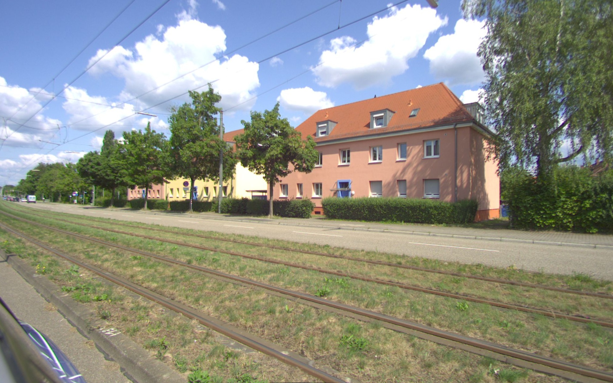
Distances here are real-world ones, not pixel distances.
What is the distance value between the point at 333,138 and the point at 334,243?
61.9ft

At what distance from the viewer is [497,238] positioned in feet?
44.0

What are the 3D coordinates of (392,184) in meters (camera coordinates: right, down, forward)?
(7.13, -0.48, 25.13)

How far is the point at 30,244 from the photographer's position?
1067 cm

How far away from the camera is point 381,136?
25617mm

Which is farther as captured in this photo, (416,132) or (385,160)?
(385,160)

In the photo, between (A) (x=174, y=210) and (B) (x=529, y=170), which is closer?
(B) (x=529, y=170)

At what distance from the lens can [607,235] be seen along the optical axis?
14.1 meters

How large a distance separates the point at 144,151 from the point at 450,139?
125 ft

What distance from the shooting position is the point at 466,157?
21.6 metres

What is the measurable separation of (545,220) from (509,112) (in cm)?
589

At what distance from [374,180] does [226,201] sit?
52.3 ft

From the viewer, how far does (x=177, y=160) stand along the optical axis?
120 feet

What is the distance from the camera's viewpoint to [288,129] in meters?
25.1

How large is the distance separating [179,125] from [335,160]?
627 inches

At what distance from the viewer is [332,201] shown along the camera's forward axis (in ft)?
79.4

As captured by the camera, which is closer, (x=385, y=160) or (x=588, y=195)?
(x=588, y=195)

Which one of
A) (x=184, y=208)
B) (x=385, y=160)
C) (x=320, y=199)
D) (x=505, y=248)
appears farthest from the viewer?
(x=184, y=208)

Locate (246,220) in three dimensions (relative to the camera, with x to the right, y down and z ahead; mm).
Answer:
(-4636, 2469, 26938)

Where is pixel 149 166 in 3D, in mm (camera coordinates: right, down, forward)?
(-20635, -3171, 43072)

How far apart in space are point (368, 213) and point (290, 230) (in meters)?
6.29

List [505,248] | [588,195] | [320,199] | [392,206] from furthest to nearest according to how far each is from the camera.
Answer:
1. [320,199]
2. [392,206]
3. [588,195]
4. [505,248]

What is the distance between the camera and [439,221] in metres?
18.9
